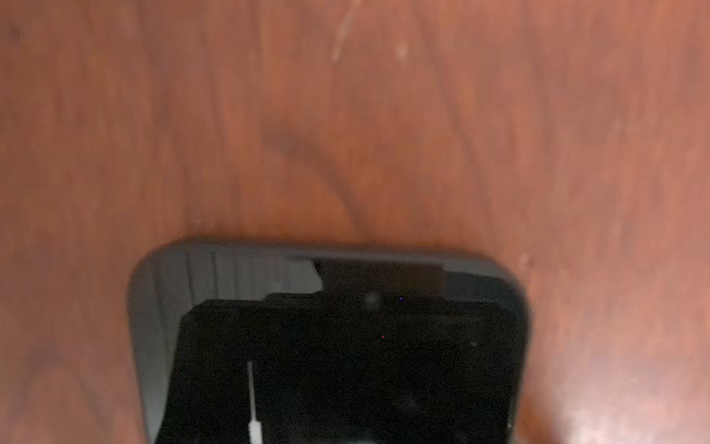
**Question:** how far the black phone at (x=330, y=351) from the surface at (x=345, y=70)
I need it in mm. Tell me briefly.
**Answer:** It comes to 48 millimetres.

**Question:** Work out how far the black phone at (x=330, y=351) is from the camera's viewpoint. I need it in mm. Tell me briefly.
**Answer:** The depth is 77 millimetres.

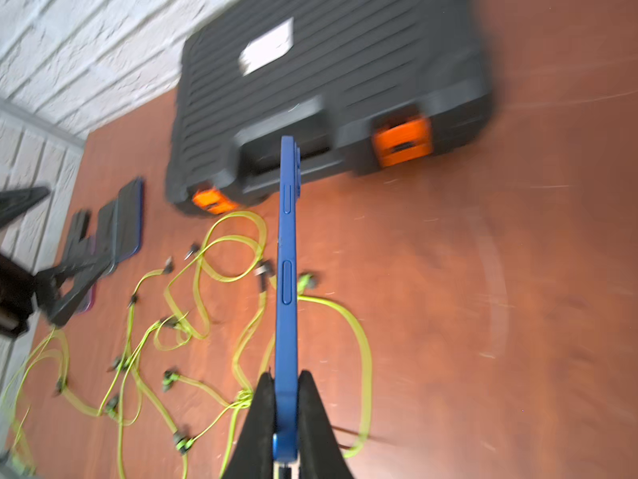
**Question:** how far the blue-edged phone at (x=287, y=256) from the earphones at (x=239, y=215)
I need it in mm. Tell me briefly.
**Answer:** It comes to 281 millimetres.

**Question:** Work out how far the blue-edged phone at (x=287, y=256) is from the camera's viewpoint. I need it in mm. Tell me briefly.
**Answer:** The depth is 99 millimetres.

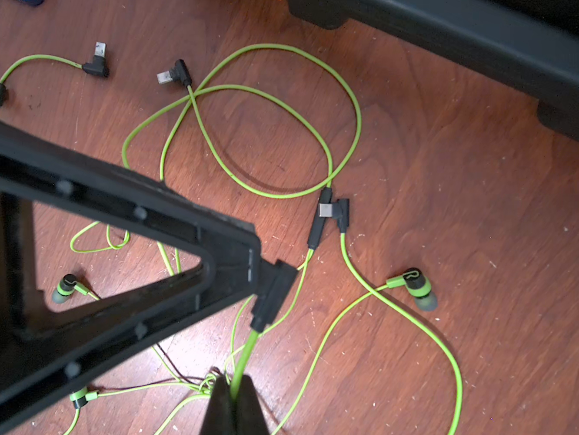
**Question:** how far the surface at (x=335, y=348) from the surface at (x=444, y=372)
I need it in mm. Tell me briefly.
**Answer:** It comes to 63 millimetres.

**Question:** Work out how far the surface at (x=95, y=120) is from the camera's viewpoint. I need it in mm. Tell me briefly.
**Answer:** The depth is 194 millimetres.

